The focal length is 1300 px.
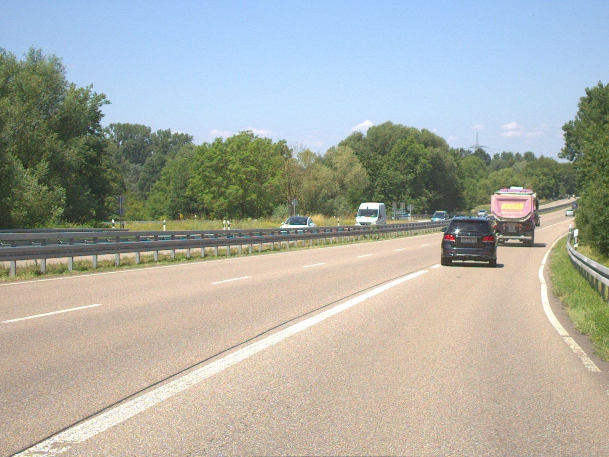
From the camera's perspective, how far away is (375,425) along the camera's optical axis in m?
9.42

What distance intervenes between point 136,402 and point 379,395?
215 cm

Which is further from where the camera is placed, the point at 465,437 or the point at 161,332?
the point at 161,332

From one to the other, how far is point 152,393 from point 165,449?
2556mm

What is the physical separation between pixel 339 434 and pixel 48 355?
5.21m

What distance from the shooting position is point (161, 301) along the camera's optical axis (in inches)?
857

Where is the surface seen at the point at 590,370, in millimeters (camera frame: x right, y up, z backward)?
(2941, -1453, -13372)

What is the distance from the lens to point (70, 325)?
55.7 feet

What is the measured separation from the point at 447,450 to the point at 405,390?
2914 millimetres

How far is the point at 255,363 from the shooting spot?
13099mm

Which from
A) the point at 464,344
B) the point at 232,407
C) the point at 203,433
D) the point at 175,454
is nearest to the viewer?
the point at 175,454

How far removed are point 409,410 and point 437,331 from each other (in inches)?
292

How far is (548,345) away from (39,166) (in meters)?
65.2

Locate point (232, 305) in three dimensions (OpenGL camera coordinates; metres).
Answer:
(-1.18, -1.24, -21.30)

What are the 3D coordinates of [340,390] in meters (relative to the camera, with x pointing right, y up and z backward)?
(0.31, -1.39, -11.26)

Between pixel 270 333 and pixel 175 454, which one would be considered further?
pixel 270 333

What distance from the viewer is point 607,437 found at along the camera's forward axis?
30.1 ft

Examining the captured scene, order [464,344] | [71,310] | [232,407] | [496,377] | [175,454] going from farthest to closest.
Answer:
[71,310] → [464,344] → [496,377] → [232,407] → [175,454]

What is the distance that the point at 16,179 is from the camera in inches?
2865

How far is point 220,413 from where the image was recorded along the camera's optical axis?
9788 mm

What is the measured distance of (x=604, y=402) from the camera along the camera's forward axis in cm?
1102

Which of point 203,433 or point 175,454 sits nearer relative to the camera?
point 175,454

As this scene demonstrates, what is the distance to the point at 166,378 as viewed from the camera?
11661mm
